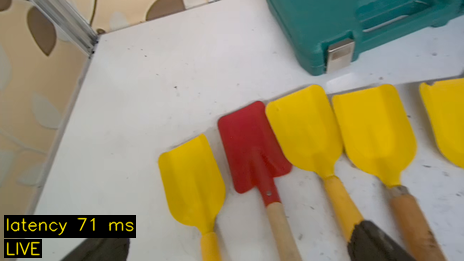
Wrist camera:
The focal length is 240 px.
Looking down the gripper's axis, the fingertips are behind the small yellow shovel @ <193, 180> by 14.2 centimetres.
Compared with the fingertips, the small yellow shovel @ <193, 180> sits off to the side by 5.2 centimetres to the left.
